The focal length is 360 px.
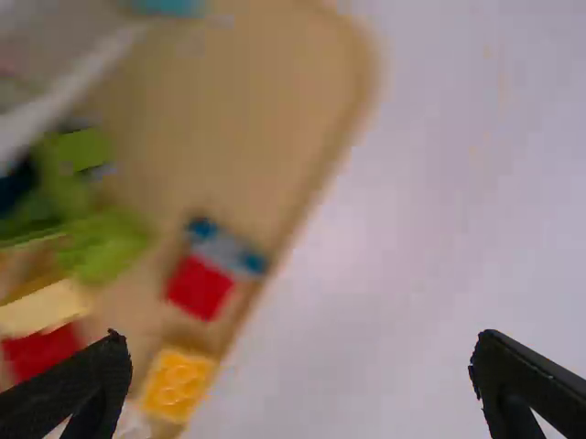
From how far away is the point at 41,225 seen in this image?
0.582ft

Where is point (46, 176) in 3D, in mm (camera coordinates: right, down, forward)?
(-126, -23, 175)

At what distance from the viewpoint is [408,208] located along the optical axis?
0.764ft

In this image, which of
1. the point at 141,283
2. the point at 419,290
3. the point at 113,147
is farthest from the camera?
the point at 419,290

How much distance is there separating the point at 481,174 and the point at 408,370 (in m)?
0.154

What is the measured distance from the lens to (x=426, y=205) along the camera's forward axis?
0.768 ft

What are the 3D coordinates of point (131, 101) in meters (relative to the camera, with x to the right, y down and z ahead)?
(-0.089, -0.064, 0.187)

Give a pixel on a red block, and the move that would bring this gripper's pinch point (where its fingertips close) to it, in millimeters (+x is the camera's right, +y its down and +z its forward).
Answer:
(199, 286), offset (-60, 3, 115)

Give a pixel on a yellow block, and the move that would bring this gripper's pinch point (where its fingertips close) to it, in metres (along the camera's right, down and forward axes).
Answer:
(177, 383), offset (-0.081, 0.071, 0.138)

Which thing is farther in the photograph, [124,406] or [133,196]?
[124,406]

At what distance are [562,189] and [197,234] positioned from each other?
248mm

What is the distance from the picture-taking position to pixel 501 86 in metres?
0.219

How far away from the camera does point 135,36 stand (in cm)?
17.9

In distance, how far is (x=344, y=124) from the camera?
20.9cm

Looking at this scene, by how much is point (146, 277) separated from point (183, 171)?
7.0cm

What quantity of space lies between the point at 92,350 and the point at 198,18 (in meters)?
0.167

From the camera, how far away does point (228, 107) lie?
0.195 m

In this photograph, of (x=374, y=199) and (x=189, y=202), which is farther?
(x=374, y=199)

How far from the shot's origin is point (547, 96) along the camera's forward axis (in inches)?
8.91
